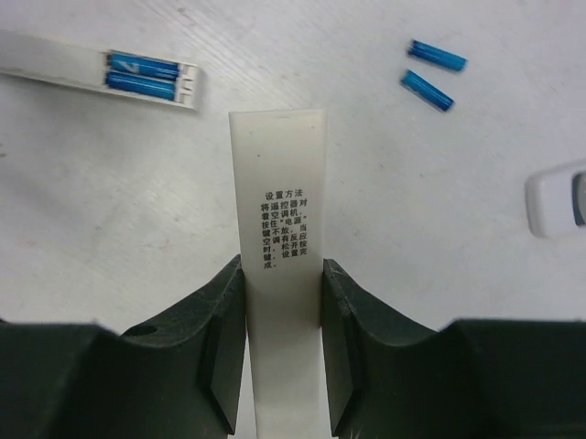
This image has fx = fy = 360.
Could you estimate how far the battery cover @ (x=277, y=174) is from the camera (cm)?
It's 11.6 cm away.
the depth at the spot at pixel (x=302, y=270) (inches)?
The depth is 5.1 in.
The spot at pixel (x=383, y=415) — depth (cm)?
It's roughly 6.2 cm from the lens.
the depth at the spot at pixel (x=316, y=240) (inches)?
Approximately 5.0 in.
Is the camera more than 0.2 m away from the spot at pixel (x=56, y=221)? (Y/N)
Y
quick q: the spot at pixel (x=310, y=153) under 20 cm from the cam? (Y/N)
Y
